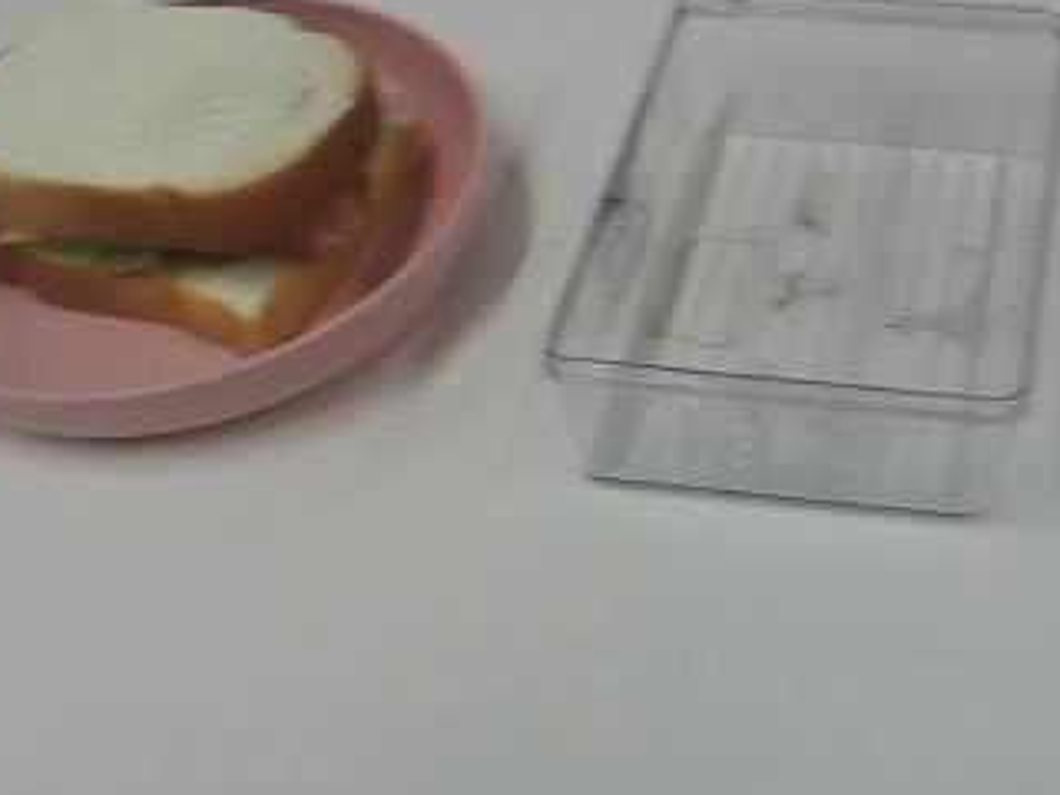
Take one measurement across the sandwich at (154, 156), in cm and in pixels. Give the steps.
Real size ≈ 10.8 cm
Endpoints: (114, 312), (194, 4)
Apparent size = √((194 − 114)² + (312 − 4)²) = 318 px
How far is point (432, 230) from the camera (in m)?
0.546
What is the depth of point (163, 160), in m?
0.494
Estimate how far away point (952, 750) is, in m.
0.417
